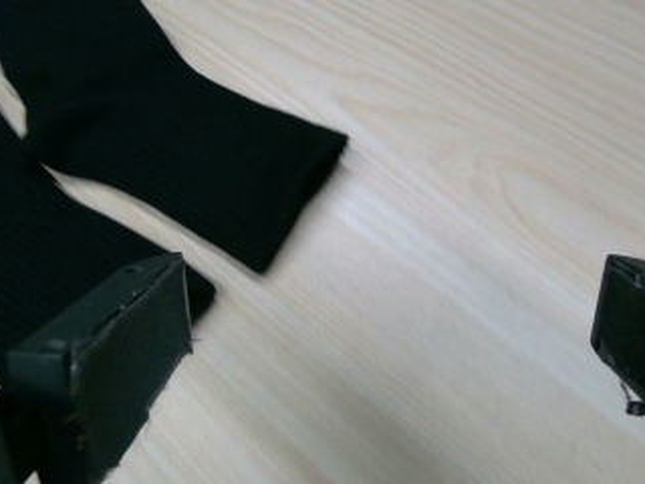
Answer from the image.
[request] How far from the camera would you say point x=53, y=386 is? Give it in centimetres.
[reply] I'd say 5.8 centimetres.
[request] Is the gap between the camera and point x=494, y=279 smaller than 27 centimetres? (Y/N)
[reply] Y
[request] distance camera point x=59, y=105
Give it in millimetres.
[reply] That's 225 millimetres.
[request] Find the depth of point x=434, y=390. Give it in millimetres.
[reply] Close to 164 millimetres.
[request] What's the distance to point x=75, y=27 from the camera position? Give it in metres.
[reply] 0.248 metres or so.
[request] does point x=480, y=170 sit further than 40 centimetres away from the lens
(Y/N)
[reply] N
